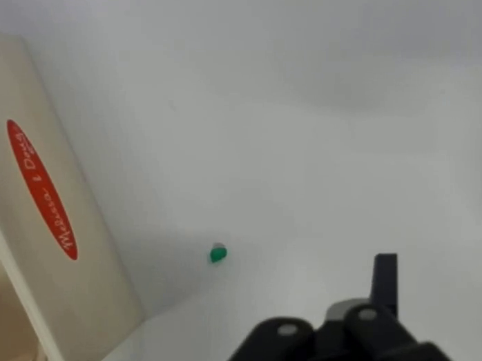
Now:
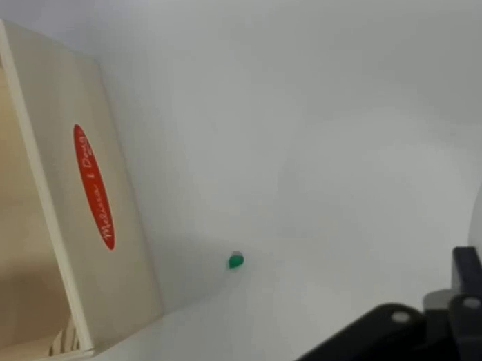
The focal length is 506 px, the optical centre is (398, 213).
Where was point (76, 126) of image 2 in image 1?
[10, 122]
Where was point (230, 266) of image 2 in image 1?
[213, 260]
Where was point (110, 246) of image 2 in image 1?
[73, 256]
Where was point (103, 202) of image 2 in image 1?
[57, 207]
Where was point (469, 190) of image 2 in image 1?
[466, 153]
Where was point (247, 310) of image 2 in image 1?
[237, 305]
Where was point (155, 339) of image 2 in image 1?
[138, 347]
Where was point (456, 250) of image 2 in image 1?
moved
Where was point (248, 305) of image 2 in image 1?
[237, 300]
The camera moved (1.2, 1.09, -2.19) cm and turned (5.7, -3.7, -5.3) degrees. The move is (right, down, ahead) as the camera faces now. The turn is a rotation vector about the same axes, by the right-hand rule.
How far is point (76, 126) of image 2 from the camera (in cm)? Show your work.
In image 1: (10, 122)
Lens distortion: small
Without the rotation = (10, 122) rotated by (-5.7, 3.7, 5.3) degrees = (72, 144)
Disparity in y = 144 - 126 = 18 px
Pixels from centre = 144 - 213 = -69 px
Depth = (focal length * move down - pixels from centre * move ahead) / disparity = (506 * 1.09 - (-69) * (-2.19)) / 18 = (551.54 - 151.11) / 18 = 400.43 / 18 = 22.2 cm
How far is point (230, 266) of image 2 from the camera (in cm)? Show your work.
In image 1: (213, 260)
Lens distortion: small
Without the rotation = (213, 260) rotated by (-5.7, 3.7, 5.3) degrees = (241, 294)
Disparity in y = 294 - 266 = 28 px
Pixels from centre = 294 - 213 = 81 px
Depth = (focal length * move down - pixels from centre * move ahead) / disparity = (506 * 1.09 - 81 * (-2.19)) / 28 = (551.54 - (-177.39)) / 28 = 728.93 / 28 = 26.0 cm
